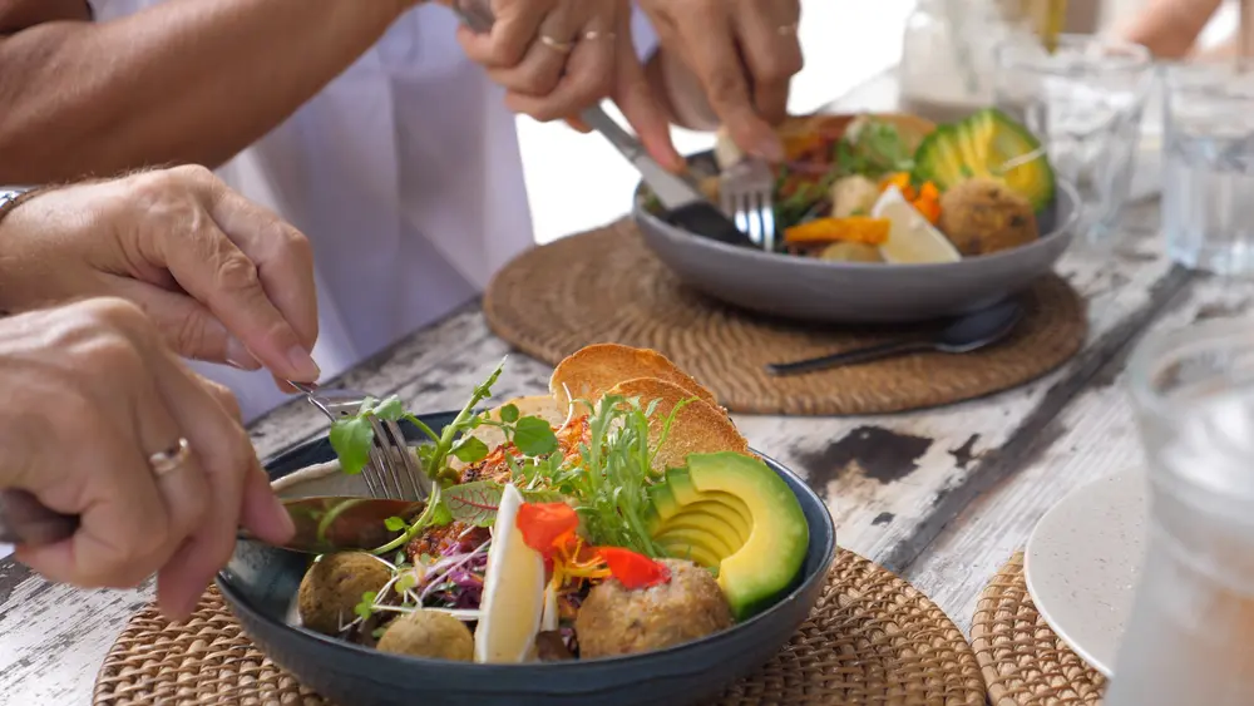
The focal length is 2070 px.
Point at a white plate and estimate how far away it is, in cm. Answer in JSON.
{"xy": [1089, 564], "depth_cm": 88.5}
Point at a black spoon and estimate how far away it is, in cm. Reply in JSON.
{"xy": [942, 342], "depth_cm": 116.6}
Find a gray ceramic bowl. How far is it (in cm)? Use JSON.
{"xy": [859, 279], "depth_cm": 114.1}
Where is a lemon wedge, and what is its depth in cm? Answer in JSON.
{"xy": [509, 591], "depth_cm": 81.0}
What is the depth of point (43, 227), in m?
0.993
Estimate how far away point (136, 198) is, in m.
0.957
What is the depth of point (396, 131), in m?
1.513
